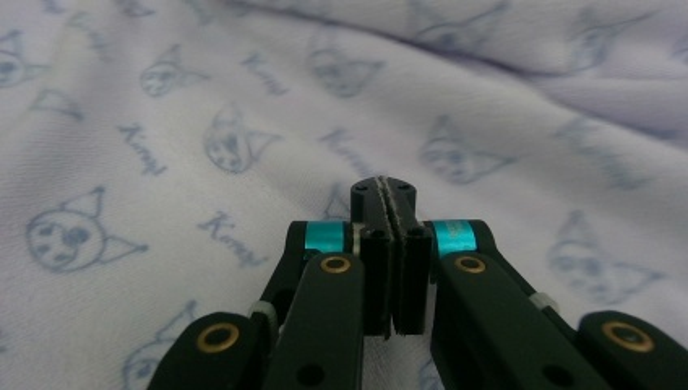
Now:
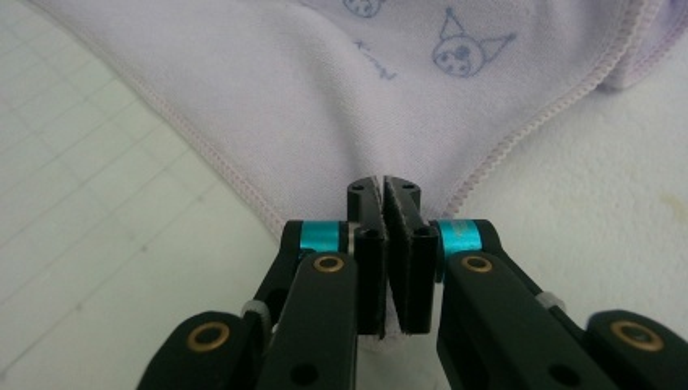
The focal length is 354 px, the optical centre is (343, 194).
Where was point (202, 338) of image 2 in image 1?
on the gripper
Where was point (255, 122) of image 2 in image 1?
hidden
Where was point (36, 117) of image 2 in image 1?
out of view
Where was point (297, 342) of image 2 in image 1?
on the gripper
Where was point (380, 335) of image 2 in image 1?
on the gripper
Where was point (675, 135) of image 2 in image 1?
out of view
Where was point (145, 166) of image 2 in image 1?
out of view
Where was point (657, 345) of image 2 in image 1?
on the gripper
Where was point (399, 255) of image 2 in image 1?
on the gripper
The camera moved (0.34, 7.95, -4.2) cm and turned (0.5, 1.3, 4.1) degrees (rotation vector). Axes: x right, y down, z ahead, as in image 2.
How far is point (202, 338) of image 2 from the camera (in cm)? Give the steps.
In image 1: it moves with the camera, so can't triangulate
Depth by eye ≈ 5.5 cm
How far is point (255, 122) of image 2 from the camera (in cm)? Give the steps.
In image 1: hidden, so can't triangulate
Depth by eye ≈ 13.0 cm
